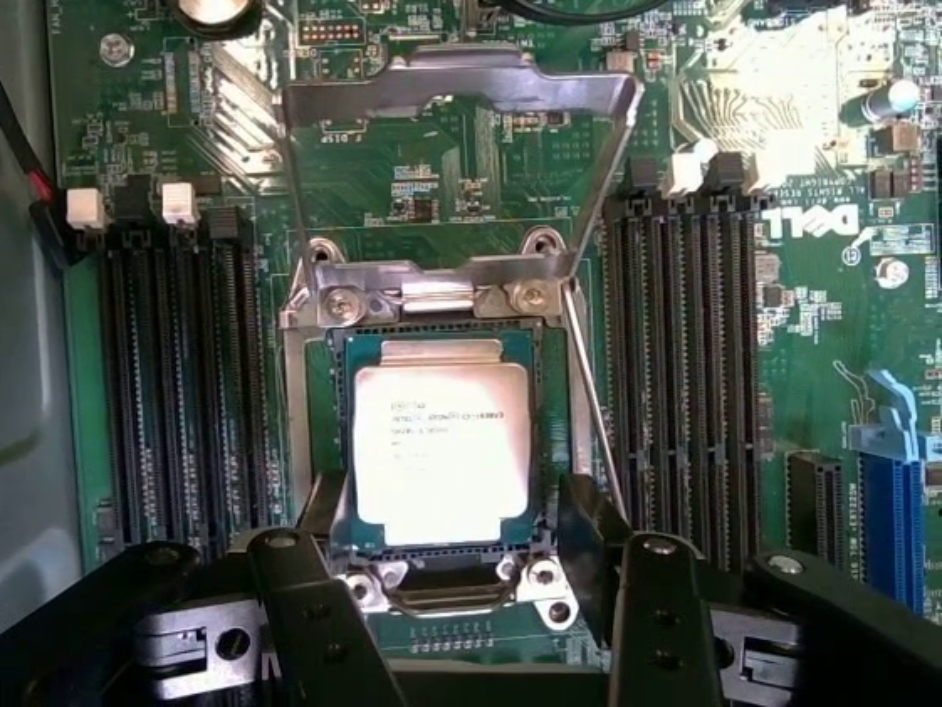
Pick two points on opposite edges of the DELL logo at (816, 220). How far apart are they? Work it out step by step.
Physical span ≈ 2.5 cm
Edges: (768, 223), (858, 219)
Apparent span = √((858 - 768)² + (223 - 219)²) = 90 px
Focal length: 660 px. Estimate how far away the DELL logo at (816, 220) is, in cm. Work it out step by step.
Depth = focal length · physical span / apparent span = 660 · 2.5 / 90 = 18.3 cm
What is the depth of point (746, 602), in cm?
9.3
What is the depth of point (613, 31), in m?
0.166
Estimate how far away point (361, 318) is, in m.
0.161
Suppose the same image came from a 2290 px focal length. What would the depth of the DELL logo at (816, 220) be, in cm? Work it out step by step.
Depth = focal length · physical span / apparent span = 2290 · 2.5 / 90 = 63.6 cm
